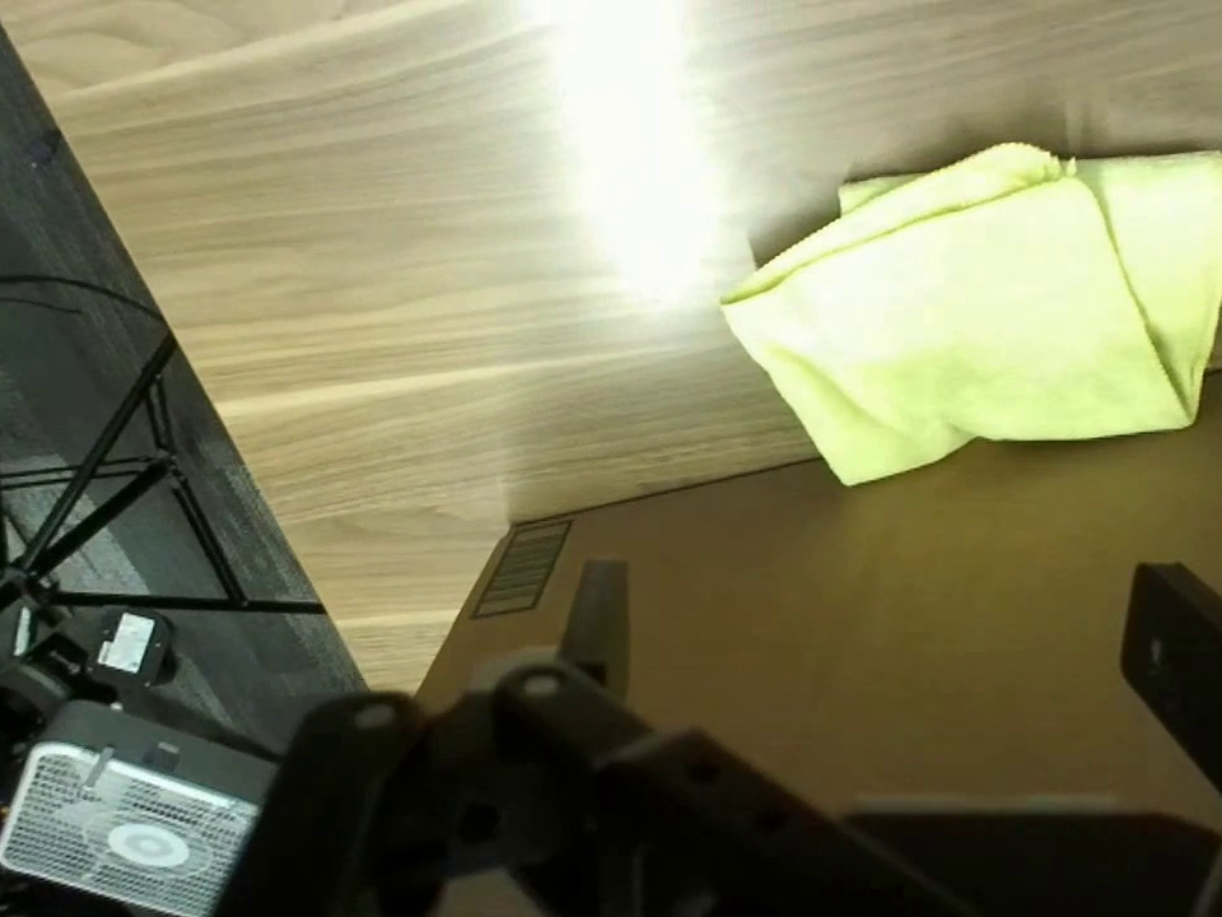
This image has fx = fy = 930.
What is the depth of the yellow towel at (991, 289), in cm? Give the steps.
True size ≈ 12.3 cm
Endpoints: (969, 158), (1017, 438)
Apparent size = √((1017 − 969)² + (438 − 158)²) = 284 px
Depth = focal length × true size ÷ apparent size = 930 × 12.3 ÷ 284 = 40.3 cm
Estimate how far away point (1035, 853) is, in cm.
8.9
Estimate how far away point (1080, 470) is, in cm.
40.8
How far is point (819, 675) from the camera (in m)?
0.357
